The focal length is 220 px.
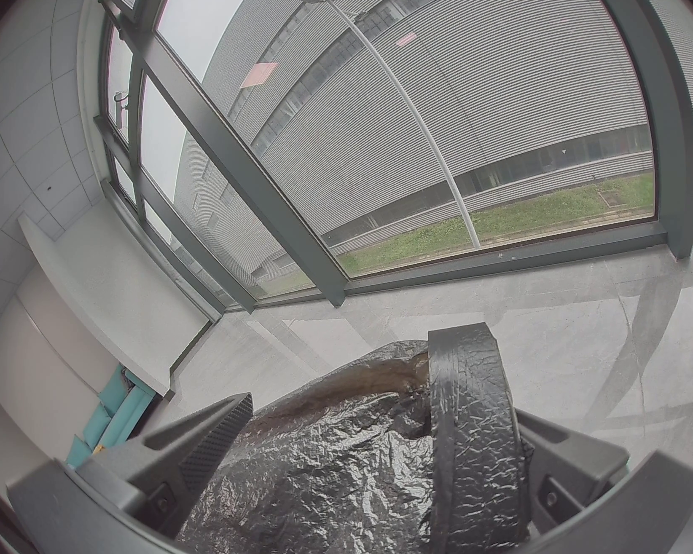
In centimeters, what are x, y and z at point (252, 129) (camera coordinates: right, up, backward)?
(-42.6, 66.8, -83.6)

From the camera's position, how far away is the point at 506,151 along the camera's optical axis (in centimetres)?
49.1

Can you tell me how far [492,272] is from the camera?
70.2cm

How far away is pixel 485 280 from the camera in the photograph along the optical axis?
0.713 m

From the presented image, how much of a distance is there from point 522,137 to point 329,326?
1.123 m

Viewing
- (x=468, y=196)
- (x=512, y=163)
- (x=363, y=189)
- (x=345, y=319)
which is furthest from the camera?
(x=345, y=319)

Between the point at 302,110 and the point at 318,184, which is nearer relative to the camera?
the point at 302,110

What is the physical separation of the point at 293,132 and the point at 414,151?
0.485 metres

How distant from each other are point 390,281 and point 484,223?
1.597ft

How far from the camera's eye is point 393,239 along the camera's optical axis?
927mm

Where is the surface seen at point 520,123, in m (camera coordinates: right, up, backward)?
(0.478, 0.435, -0.422)

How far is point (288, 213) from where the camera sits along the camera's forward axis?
1049mm

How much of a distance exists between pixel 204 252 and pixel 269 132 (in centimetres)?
158.9

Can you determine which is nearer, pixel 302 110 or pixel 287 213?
pixel 302 110

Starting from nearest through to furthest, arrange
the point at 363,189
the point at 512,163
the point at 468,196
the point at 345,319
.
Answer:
the point at 512,163
the point at 468,196
the point at 363,189
the point at 345,319

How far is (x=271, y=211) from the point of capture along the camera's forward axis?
0.993 meters

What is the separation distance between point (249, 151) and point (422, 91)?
2.667 feet

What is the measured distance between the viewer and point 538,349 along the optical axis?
0.422m

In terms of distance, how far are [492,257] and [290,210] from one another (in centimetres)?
92.9

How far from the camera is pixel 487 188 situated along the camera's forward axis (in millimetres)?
597

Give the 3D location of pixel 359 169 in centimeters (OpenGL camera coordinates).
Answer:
(4.8, 40.3, -77.4)

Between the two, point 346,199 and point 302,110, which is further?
point 346,199

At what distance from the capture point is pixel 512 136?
45.8cm
